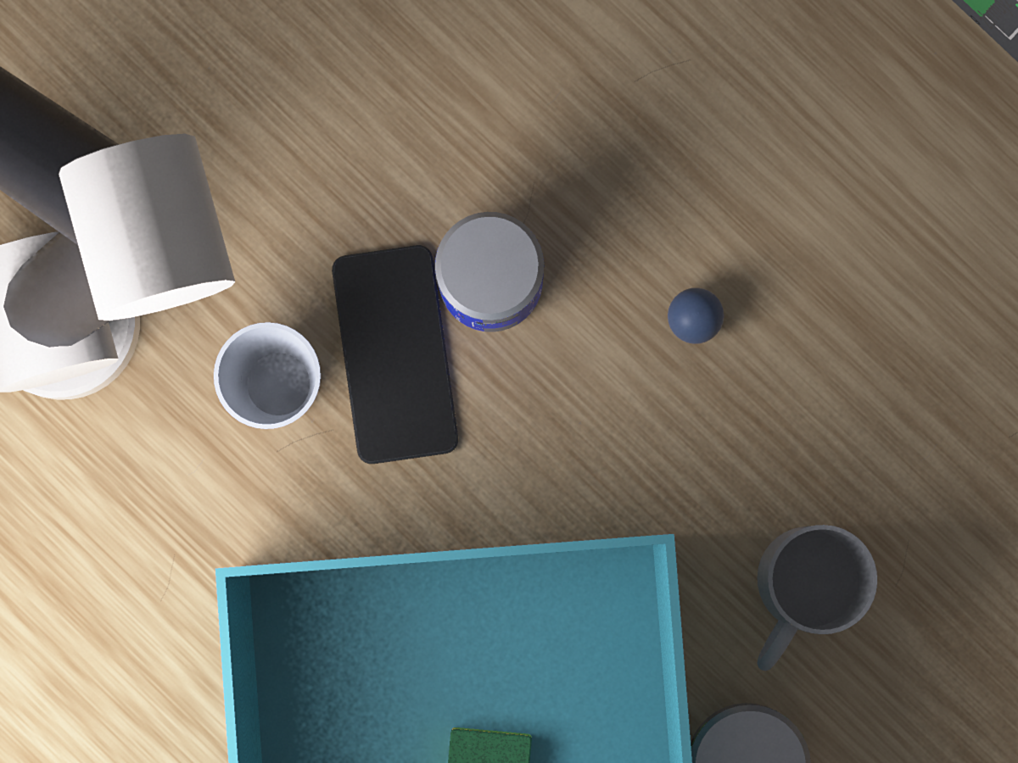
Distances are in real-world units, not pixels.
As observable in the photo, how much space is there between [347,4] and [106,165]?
43.3 centimetres

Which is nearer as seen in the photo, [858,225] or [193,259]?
[193,259]

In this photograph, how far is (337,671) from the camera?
200.4 cm

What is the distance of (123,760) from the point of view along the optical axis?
6.574 feet

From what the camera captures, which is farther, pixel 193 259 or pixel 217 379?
pixel 217 379

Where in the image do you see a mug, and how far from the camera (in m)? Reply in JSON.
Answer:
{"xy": [813, 585], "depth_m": 2.006}

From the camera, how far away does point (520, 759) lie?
6.475 feet

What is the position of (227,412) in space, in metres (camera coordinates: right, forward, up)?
(-0.201, 2.019, -0.022)

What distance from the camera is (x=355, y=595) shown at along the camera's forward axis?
2.01 m

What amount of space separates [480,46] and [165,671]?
502 millimetres

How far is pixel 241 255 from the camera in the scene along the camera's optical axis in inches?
79.76

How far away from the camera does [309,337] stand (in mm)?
2022

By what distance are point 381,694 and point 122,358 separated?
300 mm

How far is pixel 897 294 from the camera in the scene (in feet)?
6.64

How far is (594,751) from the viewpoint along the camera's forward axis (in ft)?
6.56

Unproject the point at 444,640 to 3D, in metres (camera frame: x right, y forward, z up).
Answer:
(-0.046, 2.006, -0.184)

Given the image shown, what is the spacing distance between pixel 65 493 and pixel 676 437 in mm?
438

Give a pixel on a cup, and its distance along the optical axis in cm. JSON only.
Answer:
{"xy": [266, 375], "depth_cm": 201.7}
